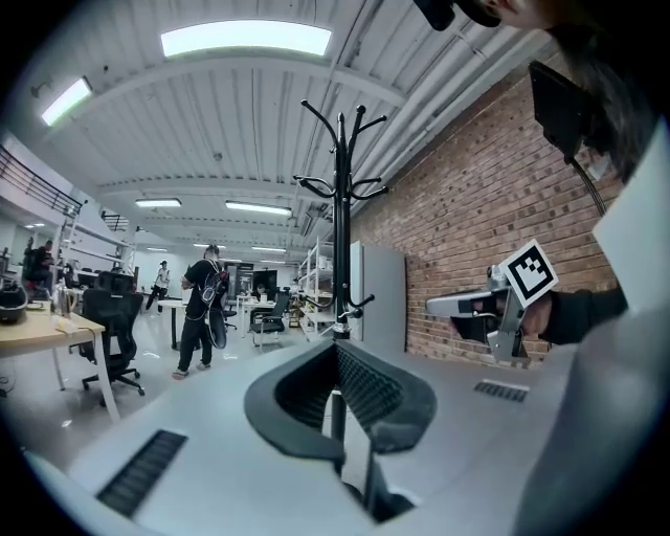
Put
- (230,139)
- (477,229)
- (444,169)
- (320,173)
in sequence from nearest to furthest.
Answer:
(477,229) → (444,169) → (230,139) → (320,173)

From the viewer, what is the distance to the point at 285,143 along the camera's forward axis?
5.640ft

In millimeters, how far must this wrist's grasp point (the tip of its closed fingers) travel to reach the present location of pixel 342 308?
325

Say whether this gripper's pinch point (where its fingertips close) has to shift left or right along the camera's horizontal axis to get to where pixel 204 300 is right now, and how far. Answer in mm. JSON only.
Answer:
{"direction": "left", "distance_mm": 1401}

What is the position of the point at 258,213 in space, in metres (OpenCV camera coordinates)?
(-1.846, -1.289, 3.523)

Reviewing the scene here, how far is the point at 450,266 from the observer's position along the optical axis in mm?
1091

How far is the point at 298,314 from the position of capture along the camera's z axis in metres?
4.660

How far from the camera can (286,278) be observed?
5.288m

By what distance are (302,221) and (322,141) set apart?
2.588 meters

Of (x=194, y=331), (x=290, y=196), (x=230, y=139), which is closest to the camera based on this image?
(x=194, y=331)

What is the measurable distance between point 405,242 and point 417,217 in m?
0.292

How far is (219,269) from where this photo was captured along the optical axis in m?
1.541

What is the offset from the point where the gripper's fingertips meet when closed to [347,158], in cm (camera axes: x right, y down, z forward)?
(3.4, -39.6, 33.5)

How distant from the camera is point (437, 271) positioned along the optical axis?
1.213 m

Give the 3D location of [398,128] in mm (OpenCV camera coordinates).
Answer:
(597, -1281, 1128)

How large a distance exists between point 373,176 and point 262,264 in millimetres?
4555

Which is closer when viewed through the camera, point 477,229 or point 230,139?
point 477,229

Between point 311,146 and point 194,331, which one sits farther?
point 311,146

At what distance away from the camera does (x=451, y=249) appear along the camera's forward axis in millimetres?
1088

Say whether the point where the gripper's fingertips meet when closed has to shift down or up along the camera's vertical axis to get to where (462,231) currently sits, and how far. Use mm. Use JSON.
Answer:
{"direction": "up", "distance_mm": 314}

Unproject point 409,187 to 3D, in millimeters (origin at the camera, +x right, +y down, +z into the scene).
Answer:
(842, -867, 1550)

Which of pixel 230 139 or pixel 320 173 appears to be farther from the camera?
pixel 320 173

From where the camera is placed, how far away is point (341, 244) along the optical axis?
43.7cm

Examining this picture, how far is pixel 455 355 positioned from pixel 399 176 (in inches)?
77.18

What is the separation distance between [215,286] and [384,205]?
7.529ft

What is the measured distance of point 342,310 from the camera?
0.428m

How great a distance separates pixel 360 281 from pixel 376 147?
138.9 centimetres
